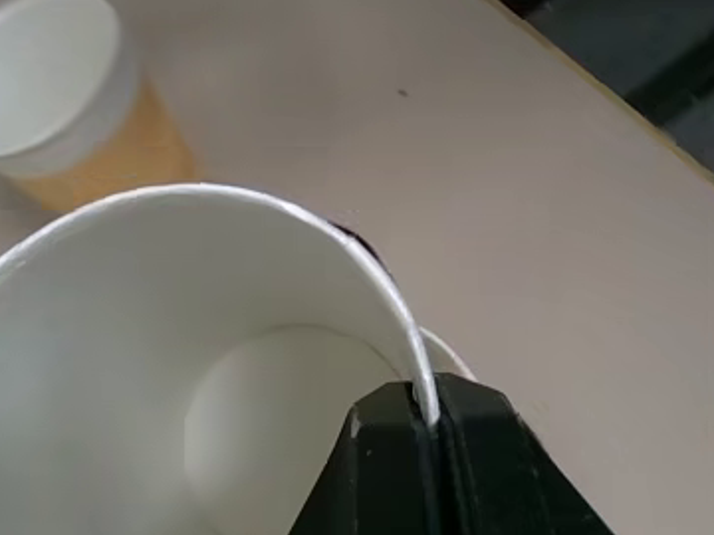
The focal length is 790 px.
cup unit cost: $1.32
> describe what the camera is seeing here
A black gripper is pinching the rim of an empty white cup above a pale surface, with another white and orange-tan container at the upper left.
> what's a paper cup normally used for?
It's normally used for holding drinks.
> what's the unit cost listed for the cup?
$1.32 per cup
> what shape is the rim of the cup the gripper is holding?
The rim is round.
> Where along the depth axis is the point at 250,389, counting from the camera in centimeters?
Relative to the camera, the point at 250,389 sits at a depth of 16 centimetres.
